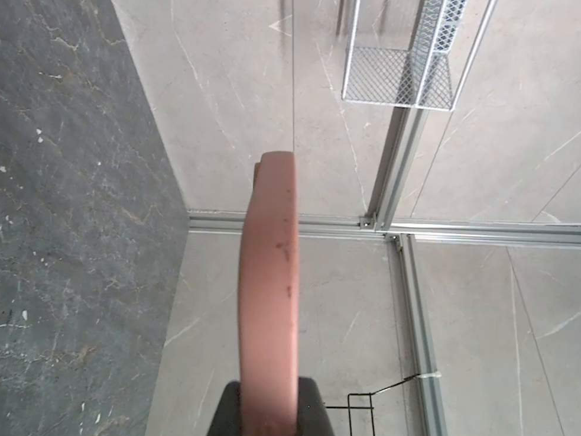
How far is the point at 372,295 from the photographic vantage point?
83.3 cm

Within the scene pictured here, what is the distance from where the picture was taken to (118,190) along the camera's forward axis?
1.663 feet

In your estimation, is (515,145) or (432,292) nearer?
(515,145)

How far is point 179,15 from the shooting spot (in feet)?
1.664

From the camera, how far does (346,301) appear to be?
0.828 meters

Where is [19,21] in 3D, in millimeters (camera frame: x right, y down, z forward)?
(-228, -154, 311)

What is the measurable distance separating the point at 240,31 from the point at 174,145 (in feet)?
0.860

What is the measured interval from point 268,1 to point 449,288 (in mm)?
629

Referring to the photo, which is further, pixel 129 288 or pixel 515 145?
pixel 515 145

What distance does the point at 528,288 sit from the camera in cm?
83.8

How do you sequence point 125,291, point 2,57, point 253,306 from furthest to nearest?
point 125,291
point 2,57
point 253,306

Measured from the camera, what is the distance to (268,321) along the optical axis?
0.227 feet

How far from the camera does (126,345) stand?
0.562 meters

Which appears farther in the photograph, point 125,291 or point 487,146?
point 487,146

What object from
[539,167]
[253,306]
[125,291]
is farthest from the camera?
[539,167]

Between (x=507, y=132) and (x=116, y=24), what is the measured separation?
613 millimetres

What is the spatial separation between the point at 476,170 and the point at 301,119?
0.340m

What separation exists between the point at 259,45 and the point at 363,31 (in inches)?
5.66

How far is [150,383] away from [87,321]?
0.252 m

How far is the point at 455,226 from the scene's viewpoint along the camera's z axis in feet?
2.898

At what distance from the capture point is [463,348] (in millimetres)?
778

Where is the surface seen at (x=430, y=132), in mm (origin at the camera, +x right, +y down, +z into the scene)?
(233, -136, 669)

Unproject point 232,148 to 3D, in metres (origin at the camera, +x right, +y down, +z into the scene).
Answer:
(-0.108, -0.122, 0.719)
